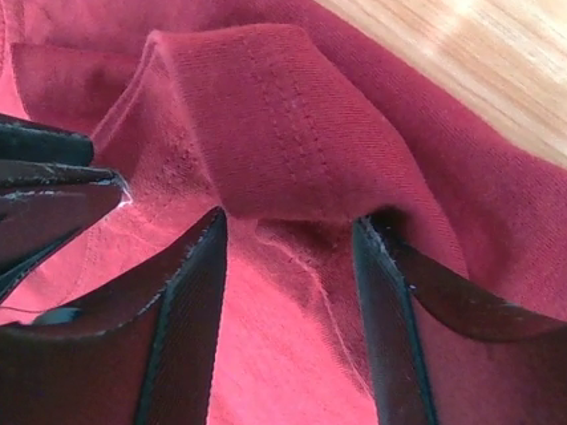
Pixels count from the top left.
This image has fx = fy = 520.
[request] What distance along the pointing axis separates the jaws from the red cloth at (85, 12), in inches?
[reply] About 2.5 inches.
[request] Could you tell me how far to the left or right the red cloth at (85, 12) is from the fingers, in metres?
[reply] Left 0.068 metres.
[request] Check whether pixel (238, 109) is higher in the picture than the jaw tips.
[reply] Yes.
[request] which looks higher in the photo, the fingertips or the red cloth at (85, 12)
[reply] The red cloth at (85, 12).
